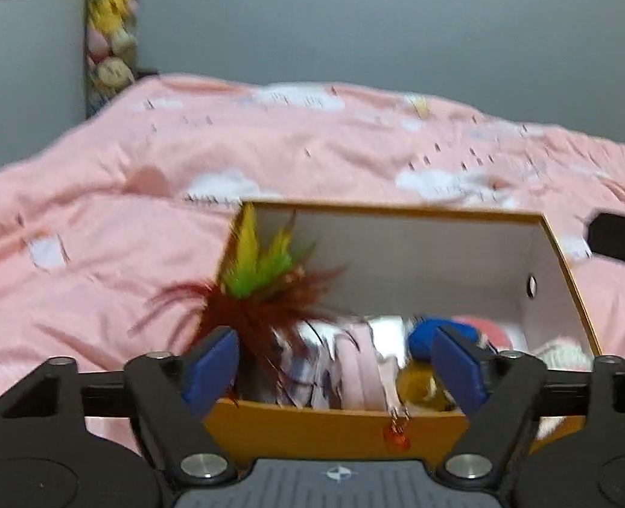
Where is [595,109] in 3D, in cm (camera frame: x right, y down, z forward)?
(155.7, -78.4, 204.4)

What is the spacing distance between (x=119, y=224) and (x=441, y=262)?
14.40 inches

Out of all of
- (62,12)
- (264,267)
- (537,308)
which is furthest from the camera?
(62,12)

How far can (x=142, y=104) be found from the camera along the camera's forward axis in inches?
41.47

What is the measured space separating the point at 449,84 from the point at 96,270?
2.063m

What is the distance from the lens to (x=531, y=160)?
0.935m

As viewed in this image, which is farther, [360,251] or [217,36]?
[217,36]

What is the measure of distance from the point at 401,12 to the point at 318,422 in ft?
6.917

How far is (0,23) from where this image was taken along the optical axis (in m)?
1.227

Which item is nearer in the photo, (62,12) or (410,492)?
(410,492)

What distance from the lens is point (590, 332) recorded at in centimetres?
29.4

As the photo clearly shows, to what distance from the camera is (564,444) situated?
2.37 inches

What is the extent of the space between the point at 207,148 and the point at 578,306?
0.516 metres

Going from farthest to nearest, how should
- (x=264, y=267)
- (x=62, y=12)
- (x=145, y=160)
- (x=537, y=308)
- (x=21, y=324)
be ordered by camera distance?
(x=62, y=12)
(x=145, y=160)
(x=537, y=308)
(x=264, y=267)
(x=21, y=324)

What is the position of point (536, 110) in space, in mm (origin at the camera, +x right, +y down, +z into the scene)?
(1179, -748, 2084)

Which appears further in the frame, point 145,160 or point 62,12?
point 62,12

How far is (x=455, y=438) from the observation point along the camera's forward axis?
26.4cm

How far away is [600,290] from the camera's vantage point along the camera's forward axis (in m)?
0.424

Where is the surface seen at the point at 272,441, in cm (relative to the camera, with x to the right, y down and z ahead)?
(-2.8, 12.7, 28.7)

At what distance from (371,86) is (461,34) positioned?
0.528 m

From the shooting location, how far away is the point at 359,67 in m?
2.055

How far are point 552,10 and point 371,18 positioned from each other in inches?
37.55

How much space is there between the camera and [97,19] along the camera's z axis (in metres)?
1.764
